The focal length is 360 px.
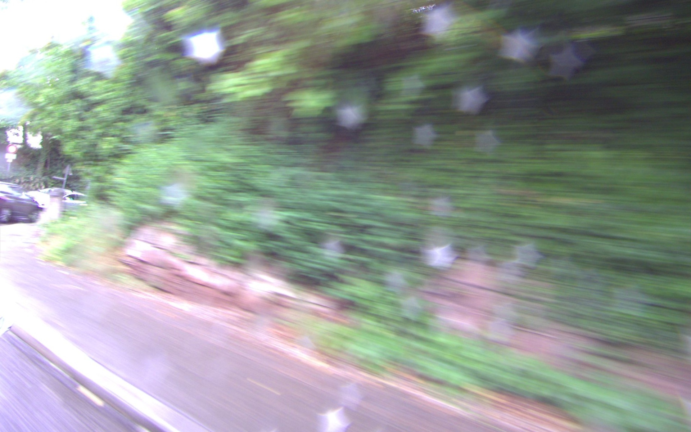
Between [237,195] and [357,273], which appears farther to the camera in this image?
[237,195]

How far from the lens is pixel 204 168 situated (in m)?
5.02

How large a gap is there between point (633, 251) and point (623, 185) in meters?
0.50

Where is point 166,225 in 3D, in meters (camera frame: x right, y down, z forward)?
(-2.69, 0.00, 5.28)

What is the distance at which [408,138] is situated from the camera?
4.16 m

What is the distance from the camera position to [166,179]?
5.23 meters

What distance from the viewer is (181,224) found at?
4760mm

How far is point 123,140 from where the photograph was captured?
23.1 ft

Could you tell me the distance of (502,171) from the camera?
3.39 metres

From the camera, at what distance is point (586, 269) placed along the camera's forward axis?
9.94 feet

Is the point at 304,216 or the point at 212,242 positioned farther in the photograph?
the point at 212,242

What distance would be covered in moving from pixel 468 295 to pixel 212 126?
523 centimetres

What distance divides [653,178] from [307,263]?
318 cm

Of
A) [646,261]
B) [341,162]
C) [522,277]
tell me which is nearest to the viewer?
[646,261]

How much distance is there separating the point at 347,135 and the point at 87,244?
202 inches

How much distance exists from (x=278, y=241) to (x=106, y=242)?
3.08 m

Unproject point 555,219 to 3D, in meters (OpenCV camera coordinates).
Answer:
(1.86, -0.06, 3.17)

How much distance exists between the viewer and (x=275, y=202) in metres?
4.33

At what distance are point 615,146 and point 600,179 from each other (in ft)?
0.94

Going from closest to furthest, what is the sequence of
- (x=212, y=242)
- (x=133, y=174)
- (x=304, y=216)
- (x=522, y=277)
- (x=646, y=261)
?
(x=646, y=261) < (x=522, y=277) < (x=304, y=216) < (x=212, y=242) < (x=133, y=174)

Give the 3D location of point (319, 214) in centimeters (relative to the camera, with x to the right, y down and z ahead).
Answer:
(-34, -13, 425)

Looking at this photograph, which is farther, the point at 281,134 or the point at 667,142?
the point at 281,134

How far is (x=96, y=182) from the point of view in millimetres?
7142
